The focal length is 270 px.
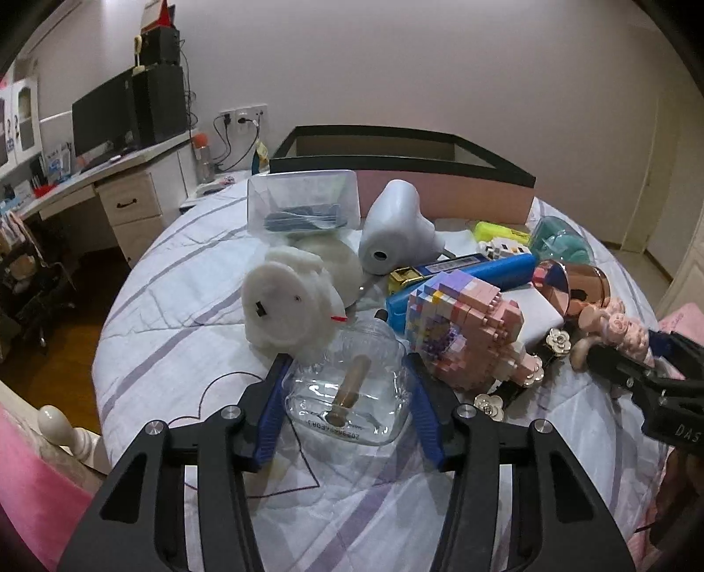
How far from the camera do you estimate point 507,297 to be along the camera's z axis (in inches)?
5.39

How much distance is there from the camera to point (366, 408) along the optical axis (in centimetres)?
9.8

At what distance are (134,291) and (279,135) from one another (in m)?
1.275

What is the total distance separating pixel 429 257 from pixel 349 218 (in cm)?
6.8

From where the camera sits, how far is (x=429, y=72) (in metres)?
0.982

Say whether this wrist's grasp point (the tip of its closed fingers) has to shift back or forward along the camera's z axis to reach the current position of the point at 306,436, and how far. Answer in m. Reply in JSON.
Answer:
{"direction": "back", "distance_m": 0.034}

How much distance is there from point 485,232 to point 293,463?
0.223 metres

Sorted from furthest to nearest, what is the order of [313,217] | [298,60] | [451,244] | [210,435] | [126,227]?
1. [298,60]
2. [126,227]
3. [451,244]
4. [313,217]
5. [210,435]

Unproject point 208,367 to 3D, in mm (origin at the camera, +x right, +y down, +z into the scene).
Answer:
(-68, 38, 118)

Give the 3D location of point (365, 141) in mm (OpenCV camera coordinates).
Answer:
(32, -242, 394)

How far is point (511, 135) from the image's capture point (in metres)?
1.196

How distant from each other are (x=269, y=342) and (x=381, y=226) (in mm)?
91

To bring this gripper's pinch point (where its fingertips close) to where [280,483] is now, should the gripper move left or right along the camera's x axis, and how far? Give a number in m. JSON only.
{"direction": "left", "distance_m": 0.024}

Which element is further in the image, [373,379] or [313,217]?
[313,217]

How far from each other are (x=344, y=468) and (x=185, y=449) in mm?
58

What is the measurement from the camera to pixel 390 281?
0.156 m

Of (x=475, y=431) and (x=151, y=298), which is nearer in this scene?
(x=475, y=431)

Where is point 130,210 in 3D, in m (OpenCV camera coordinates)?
(-0.842, -0.311, 0.776)

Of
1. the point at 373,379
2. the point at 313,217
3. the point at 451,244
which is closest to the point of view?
the point at 373,379

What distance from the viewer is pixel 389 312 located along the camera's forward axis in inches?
5.59

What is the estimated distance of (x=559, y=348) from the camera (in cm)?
10.6

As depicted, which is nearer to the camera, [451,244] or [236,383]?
[236,383]

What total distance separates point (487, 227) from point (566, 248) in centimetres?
7.7

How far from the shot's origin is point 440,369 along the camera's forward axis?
0.110 meters

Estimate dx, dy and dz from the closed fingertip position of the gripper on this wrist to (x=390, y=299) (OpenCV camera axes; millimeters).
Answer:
(24, -30, 11)

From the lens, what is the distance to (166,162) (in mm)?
819

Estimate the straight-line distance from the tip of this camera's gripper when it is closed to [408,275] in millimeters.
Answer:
61
